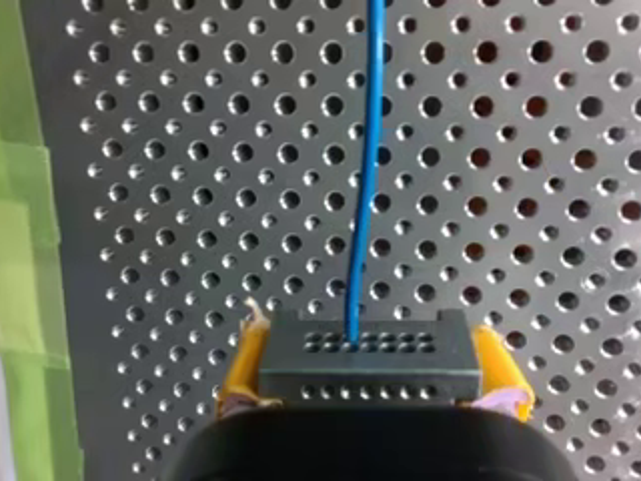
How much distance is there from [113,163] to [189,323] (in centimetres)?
8.2

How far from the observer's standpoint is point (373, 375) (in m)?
0.106

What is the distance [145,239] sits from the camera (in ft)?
0.942

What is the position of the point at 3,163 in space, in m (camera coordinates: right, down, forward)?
(-0.146, -0.035, 0.292)

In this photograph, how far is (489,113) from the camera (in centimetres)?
24.0

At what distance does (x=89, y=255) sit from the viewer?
296 millimetres

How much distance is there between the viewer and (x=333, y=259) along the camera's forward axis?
10.60 inches

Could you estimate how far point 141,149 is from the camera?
10.79 inches

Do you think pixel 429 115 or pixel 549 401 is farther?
pixel 549 401

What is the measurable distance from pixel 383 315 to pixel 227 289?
7.4 cm

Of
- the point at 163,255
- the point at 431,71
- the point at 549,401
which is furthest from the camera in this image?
the point at 163,255

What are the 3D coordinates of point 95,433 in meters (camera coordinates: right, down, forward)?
(-0.120, 0.103, 0.330)

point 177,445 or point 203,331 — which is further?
point 177,445

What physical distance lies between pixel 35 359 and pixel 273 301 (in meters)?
0.135

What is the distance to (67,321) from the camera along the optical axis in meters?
0.311

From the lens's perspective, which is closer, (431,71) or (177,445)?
(431,71)

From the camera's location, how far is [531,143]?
0.236 meters

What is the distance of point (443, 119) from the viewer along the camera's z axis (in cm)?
24.1

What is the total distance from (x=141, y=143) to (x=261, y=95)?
2.36 inches

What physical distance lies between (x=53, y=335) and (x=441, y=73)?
0.753 ft

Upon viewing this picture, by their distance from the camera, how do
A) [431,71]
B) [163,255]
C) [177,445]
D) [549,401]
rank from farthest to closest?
[177,445] > [163,255] > [549,401] > [431,71]

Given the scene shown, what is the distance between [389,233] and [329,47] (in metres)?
0.080

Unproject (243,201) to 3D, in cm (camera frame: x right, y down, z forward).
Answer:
(-3.4, -1.7, 27.3)
